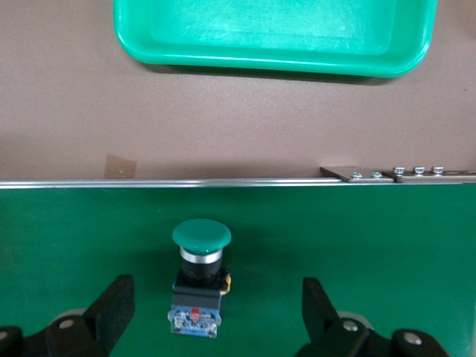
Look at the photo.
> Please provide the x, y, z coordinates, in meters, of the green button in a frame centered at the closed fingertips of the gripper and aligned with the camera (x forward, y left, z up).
[0.029, 0.015, 0.022]
